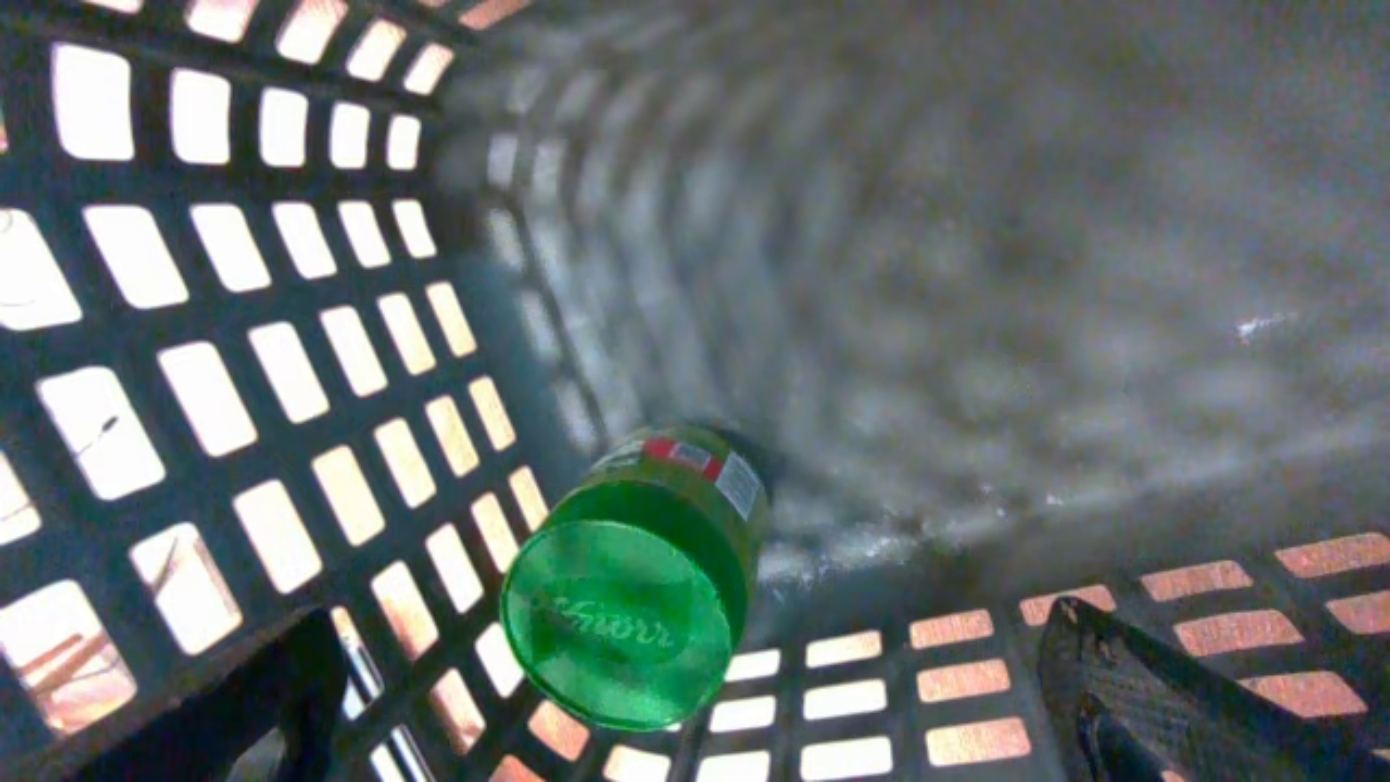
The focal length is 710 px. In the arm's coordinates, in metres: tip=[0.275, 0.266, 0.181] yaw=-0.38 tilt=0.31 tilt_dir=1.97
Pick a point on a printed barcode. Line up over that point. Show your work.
Printed barcode: at (735, 485)
Where the gripper would land: (794, 387)
Offset right in the image ≈ -0.015 m
Offset up in the image ≈ -0.025 m
Image right, in the arm's axes = (cos(yaw), sin(yaw)) = (cos(-0.38), sin(-0.38)) = (0.929, -0.371)
Image up, in the arm's axes = (-sin(yaw), cos(yaw)) = (0.371, 0.929)
Move = offset right × image right + offset up × image up = -0.015 × (0.929, -0.371) + (-0.025) × (0.371, 0.929) = (-0.023, -0.018) m
New position = tip + move = (0.275, 0.266) + (-0.023, -0.018) = (0.252, 0.248) m
Length of the move = √((-0.023)² + (-0.018)²) = 0.029 m
Lined up already (within 0.02 m)? 0.029 ≥ 0.02, so no
